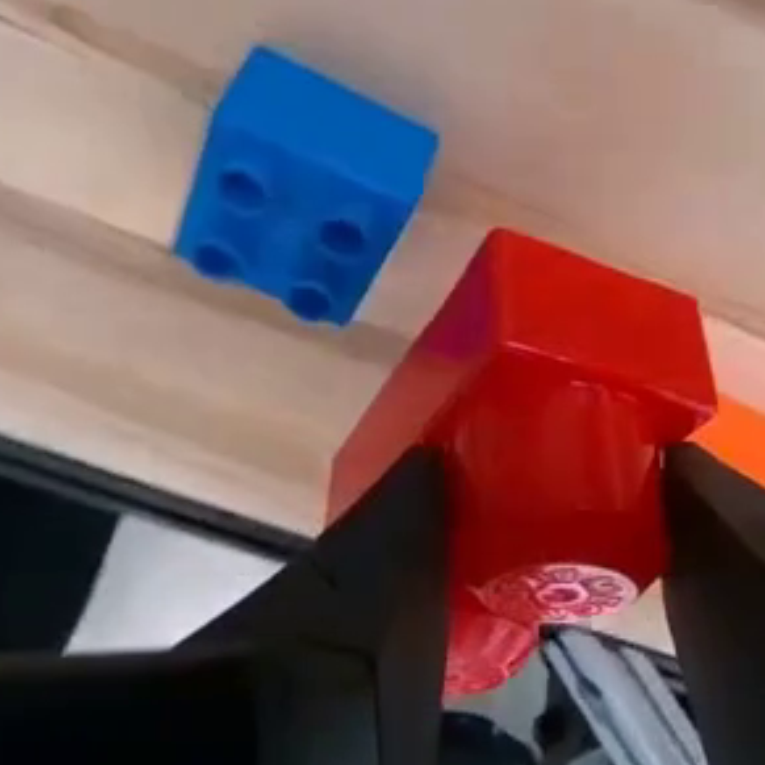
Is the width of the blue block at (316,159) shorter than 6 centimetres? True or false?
true
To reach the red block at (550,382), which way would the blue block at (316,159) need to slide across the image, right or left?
right
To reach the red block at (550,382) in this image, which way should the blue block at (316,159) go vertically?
down
